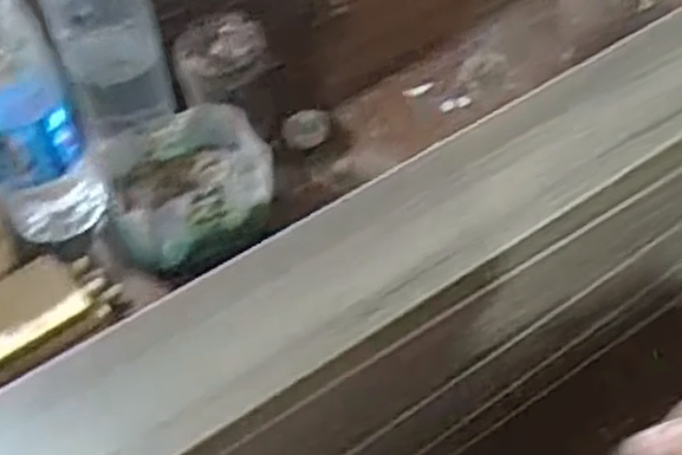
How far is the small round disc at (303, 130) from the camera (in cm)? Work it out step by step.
Endpoints: (281, 130), (331, 130)
Physical size ≈ 3.8 cm
Apparent size = 331 − 281 = 50 px
Focal length ≈ 880 px
Distance = focal length × physical size ÷ apparent size = 880 × 3.8 ÷ 50 = 66.9 cm
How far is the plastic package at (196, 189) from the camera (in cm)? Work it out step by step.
Endpoints: (104, 185), (274, 185)
Physical size ≈ 11.2 cm
Apparent size = 274 − 104 = 170 px
Distance = focal length × physical size ÷ apparent size = 880 × 11.2 ÷ 170 = 58.0 cm
